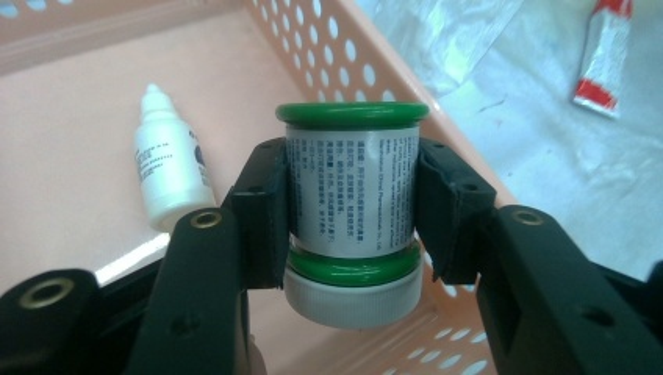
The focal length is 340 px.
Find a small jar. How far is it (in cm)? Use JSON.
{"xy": [352, 194], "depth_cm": 7.5}
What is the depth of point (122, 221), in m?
0.174
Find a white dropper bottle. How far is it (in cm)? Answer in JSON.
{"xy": [166, 167], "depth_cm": 15.4}
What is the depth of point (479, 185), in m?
0.068
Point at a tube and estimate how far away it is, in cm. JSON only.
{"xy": [607, 53], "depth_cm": 24.4}
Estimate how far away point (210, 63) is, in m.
0.220
